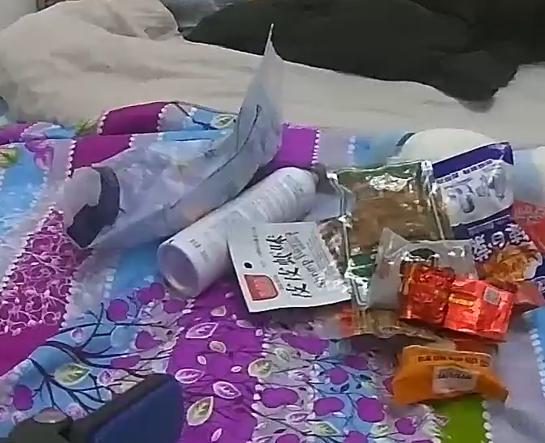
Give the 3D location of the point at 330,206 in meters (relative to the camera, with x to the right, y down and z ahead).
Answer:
(0.066, -0.017, 0.694)

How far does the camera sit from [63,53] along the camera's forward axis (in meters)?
0.888

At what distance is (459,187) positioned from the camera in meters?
0.580

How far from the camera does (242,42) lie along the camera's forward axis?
0.957 m

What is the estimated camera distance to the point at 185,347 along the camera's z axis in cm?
49.5

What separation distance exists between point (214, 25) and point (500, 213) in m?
0.651

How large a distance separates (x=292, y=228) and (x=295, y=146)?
5.76 inches

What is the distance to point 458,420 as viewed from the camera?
1.422 feet

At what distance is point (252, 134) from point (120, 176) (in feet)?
0.501

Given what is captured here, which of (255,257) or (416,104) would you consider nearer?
(255,257)

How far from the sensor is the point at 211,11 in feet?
3.765

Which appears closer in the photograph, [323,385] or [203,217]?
[323,385]

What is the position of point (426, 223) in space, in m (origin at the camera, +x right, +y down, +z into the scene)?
(0.149, 0.001, 0.574)

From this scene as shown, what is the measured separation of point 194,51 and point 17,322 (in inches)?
21.50

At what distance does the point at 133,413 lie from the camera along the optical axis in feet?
0.376

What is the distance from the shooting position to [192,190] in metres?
0.572

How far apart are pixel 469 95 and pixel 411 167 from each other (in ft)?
1.129

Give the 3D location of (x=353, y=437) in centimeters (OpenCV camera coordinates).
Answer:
(5.6, 15.7, 41.9)

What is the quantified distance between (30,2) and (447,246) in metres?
1.671

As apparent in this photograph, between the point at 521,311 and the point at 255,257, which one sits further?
the point at 255,257

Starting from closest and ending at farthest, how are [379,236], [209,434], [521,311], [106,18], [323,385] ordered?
[209,434] < [323,385] < [521,311] < [379,236] < [106,18]

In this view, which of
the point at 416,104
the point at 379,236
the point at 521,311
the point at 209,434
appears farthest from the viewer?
the point at 416,104

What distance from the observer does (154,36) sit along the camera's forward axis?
1052 millimetres
